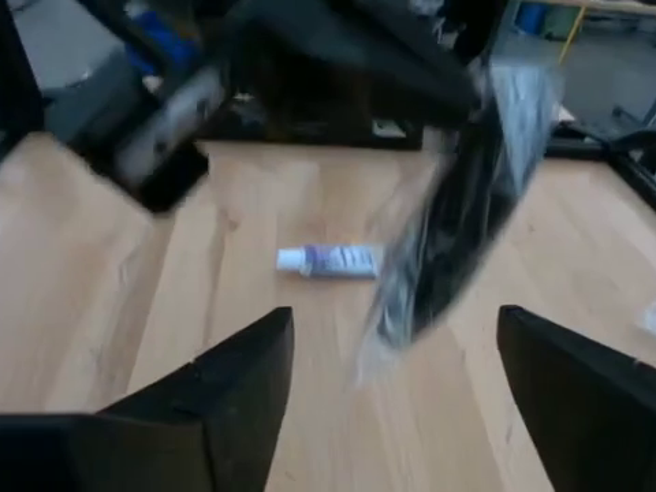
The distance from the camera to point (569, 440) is 7.5 centimetres.
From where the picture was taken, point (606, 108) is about 287.4 centimetres away.
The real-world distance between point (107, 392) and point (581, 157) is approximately 60.6 centimetres.
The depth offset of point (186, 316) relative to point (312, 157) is -18.4 centimetres.
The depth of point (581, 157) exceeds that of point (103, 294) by 23.3 centimetres.
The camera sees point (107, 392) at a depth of 28.9 centimetres.
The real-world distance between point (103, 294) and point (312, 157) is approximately 27.3 centimetres.
